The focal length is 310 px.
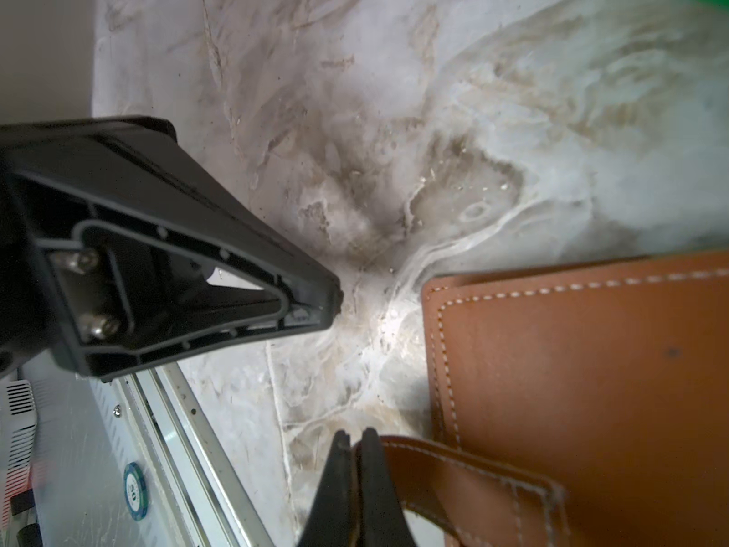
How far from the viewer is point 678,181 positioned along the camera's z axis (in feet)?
0.238

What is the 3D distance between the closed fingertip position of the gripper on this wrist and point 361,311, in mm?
45

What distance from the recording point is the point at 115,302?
91mm

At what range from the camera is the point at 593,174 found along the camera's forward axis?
0.267ft

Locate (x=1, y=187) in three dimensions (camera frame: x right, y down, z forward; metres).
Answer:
(-0.081, -0.018, 0.066)

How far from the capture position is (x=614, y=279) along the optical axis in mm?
70

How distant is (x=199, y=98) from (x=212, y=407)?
179 millimetres

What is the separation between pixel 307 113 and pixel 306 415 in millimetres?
128

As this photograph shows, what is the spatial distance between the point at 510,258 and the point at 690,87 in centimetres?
5.1

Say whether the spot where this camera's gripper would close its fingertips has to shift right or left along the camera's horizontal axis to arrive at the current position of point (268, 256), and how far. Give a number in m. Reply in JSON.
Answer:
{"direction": "left", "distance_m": 0.024}

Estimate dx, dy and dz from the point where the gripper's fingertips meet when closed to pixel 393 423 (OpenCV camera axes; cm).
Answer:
(1.3, 0.2, 2.0)

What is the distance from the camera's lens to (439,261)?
0.105m

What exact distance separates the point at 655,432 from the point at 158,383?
277mm

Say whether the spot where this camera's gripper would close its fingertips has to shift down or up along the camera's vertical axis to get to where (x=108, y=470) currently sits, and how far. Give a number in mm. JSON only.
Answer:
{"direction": "down", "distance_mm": 121}

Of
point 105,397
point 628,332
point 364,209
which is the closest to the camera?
point 628,332

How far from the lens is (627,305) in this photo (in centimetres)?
6.9

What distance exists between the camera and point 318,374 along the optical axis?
136mm

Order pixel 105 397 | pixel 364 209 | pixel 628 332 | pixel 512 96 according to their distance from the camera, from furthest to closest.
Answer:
pixel 105 397 → pixel 364 209 → pixel 512 96 → pixel 628 332

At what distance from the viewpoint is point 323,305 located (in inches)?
3.44

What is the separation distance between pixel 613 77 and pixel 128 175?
0.125m

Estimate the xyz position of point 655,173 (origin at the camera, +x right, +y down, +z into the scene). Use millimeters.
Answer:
(69, -22, 75)

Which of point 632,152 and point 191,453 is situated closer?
point 632,152

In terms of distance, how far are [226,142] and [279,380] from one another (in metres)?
0.127

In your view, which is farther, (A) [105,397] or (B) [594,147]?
(A) [105,397]

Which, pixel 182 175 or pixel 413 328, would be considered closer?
pixel 182 175

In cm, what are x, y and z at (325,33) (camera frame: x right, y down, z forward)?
(-1.7, -9.7, 13.1)

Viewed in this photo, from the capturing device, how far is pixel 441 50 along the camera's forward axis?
0.103 meters
